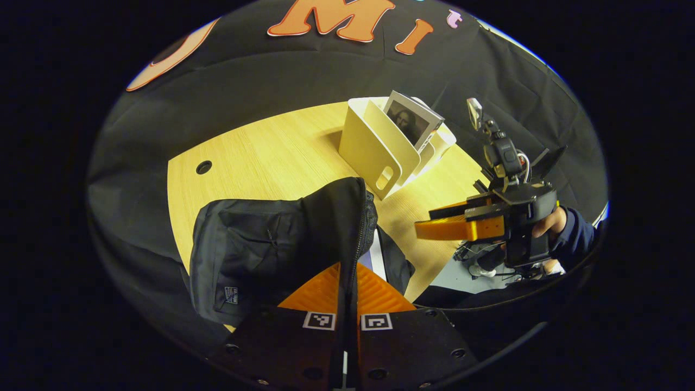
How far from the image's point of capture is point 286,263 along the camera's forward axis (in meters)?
0.280

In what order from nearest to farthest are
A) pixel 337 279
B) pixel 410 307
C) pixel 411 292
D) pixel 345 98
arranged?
1. pixel 410 307
2. pixel 337 279
3. pixel 411 292
4. pixel 345 98

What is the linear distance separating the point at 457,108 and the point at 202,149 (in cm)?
139.4

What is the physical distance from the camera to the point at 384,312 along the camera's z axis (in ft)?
0.244

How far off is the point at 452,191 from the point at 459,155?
325mm

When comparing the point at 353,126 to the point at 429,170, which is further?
the point at 429,170

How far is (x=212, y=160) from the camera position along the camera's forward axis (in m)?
0.416

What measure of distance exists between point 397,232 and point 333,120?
1.706 ft

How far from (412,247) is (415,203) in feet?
0.507

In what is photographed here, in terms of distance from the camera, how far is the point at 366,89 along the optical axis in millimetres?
688

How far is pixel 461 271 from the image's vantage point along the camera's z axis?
4.054 ft

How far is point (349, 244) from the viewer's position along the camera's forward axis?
5.25 inches

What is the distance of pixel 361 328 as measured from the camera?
57mm

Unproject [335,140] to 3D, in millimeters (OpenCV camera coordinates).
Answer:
(-38, -228, 558)

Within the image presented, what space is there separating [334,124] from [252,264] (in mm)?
585

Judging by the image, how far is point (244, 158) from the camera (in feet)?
1.461

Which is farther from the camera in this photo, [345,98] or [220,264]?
[345,98]

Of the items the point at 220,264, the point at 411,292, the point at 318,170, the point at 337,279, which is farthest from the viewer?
the point at 318,170

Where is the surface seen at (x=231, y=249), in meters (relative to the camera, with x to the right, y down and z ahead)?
(-0.218, 0.106, 0.261)

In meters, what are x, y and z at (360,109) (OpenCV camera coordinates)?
(0.036, -0.281, 0.419)

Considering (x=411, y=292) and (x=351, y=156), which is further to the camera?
(x=351, y=156)

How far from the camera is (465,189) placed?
587mm

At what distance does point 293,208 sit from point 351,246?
21.9 centimetres
